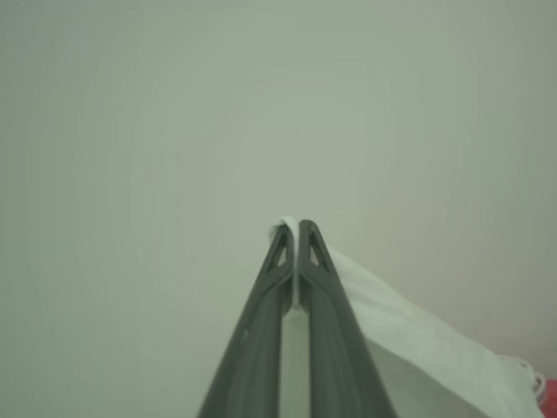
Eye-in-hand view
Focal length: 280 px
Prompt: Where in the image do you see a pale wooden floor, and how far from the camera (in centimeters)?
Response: Not in view.

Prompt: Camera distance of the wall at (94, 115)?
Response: Approximately 31.9 centimeters.

